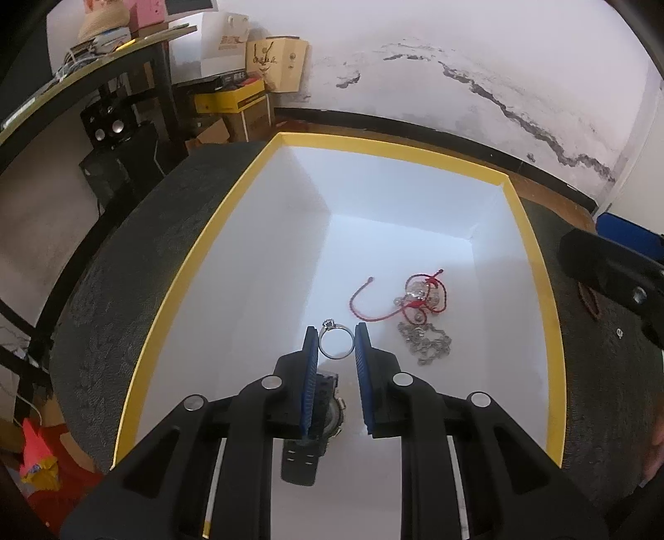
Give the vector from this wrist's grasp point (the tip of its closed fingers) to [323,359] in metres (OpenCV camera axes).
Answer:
(-0.008, 0.042, 0.076)

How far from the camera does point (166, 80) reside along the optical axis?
0.49m

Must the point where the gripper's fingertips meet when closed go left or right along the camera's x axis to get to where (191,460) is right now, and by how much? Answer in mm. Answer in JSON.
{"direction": "left", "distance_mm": 35}

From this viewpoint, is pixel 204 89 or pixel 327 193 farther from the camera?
pixel 204 89

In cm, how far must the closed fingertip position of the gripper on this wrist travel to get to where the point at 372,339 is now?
9.8

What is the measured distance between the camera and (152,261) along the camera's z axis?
0.26 meters

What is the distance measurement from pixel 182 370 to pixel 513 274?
0.864ft

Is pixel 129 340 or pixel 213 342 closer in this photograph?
pixel 213 342

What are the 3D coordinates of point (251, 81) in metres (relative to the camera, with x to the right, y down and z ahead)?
(-0.386, -0.891, 0.922)

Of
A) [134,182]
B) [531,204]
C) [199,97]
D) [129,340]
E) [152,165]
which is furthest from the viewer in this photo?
[199,97]

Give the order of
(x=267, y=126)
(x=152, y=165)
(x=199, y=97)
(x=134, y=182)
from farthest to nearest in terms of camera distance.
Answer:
(x=267, y=126) → (x=199, y=97) → (x=152, y=165) → (x=134, y=182)

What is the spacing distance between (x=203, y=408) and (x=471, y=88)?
1600mm

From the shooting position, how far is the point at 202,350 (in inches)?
6.33

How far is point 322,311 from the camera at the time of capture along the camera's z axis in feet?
0.76

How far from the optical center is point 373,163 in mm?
233

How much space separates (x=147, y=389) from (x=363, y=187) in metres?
0.26

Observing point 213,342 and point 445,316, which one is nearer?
point 213,342

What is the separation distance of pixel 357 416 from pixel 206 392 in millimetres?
123

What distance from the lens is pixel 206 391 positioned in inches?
6.61

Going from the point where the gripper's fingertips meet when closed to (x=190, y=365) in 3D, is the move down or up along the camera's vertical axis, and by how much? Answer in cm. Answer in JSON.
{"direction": "down", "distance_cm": 3.1}

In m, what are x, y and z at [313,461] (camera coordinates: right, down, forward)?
(-0.011, 0.111, 0.116)

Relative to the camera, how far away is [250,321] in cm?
22.2

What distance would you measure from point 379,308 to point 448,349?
7.8cm

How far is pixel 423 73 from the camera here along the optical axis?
1009mm

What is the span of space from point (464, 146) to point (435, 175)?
1.42 m

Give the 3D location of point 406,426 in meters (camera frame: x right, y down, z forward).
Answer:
(0.021, 0.045, 0.061)

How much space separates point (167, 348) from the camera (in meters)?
0.12
